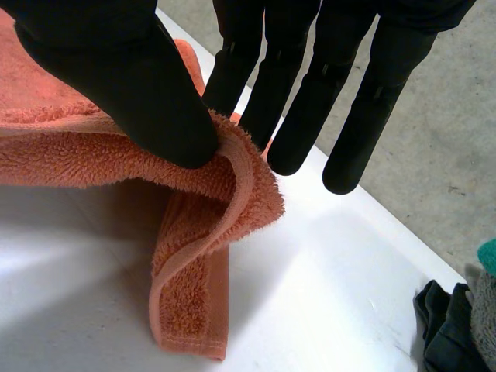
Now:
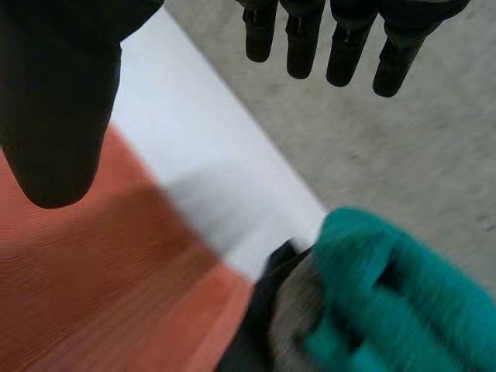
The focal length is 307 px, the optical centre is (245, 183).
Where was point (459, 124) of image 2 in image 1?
out of view
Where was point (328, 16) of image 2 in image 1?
hidden
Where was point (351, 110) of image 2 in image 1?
[441, 141]
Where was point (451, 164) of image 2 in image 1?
out of view
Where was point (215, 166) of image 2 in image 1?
[332, 212]
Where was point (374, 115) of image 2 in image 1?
[468, 142]
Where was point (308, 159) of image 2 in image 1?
[400, 195]
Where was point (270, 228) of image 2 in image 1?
[399, 270]
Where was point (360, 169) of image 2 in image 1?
[462, 199]
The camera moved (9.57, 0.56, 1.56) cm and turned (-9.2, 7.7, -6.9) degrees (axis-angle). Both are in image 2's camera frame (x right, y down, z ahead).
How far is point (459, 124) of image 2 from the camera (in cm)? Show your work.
Same point in image 1: out of view, so can't triangulate
Depth by eye: about 49.3 cm
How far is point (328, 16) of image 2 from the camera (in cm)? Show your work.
Same point in image 1: hidden, so can't triangulate
Depth by eye: about 52.7 cm
